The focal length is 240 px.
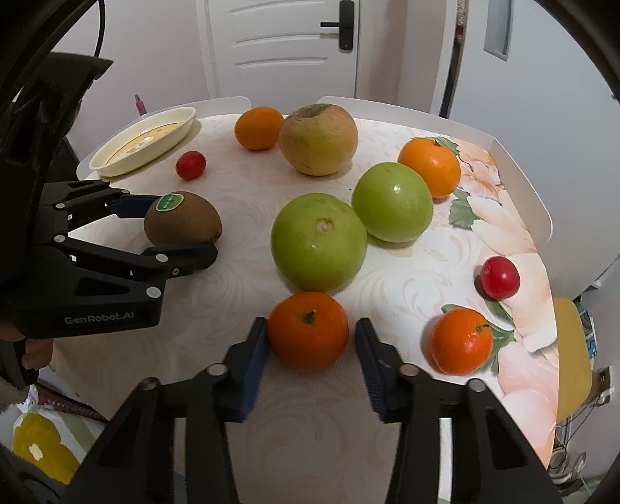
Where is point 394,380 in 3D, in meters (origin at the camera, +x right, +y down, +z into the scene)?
(0.030, 0.041, 0.074)

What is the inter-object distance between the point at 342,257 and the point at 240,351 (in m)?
0.06

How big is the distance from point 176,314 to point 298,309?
0.08m

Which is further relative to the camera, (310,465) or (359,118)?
(359,118)

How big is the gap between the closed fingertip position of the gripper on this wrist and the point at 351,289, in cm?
3.4

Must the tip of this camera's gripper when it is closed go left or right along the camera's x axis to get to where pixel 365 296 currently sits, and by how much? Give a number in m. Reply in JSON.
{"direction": "right", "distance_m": 0.031}

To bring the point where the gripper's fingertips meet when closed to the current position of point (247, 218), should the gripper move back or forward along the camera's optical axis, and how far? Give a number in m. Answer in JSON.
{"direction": "forward", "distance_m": 0.048}

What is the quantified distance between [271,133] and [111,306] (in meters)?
0.22

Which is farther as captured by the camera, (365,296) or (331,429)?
(365,296)

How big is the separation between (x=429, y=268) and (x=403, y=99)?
0.77m

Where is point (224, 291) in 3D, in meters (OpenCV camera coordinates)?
(-0.053, 0.016, 0.140)

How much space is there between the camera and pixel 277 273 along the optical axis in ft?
0.48

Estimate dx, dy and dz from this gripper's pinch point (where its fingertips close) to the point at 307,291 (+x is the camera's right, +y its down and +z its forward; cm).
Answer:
(-0.3, -2.4, -1.5)

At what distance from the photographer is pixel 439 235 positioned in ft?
0.54

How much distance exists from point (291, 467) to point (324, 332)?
0.07m

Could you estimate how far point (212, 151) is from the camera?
250 mm

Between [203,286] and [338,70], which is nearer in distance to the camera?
[203,286]

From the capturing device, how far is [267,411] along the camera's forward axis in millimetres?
99

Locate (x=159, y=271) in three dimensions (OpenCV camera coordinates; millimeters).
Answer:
(-77, 4, 104)

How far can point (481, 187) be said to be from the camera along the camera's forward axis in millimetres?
207

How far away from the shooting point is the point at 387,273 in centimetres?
14.6

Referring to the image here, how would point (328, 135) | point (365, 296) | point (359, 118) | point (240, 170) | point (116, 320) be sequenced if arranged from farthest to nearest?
1. point (359, 118)
2. point (240, 170)
3. point (328, 135)
4. point (365, 296)
5. point (116, 320)

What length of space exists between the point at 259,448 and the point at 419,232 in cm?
15.2

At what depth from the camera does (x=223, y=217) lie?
178mm

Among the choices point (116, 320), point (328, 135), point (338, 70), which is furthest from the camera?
point (338, 70)

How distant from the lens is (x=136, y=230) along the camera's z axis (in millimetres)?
175

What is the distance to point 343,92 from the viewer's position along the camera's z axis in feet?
3.02
